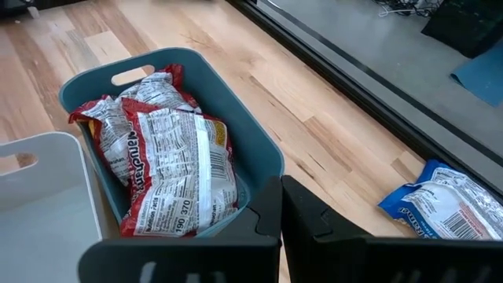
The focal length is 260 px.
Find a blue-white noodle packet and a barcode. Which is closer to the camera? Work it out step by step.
Blue-white noodle packet: at (444, 205), depth ≈ 26.3 cm
Barcode: at (217, 158), depth ≈ 23.8 cm
Comparison: 23.8 < 26.3
Closer: barcode
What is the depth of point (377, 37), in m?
2.278
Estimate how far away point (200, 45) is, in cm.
43.1
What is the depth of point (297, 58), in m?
0.442
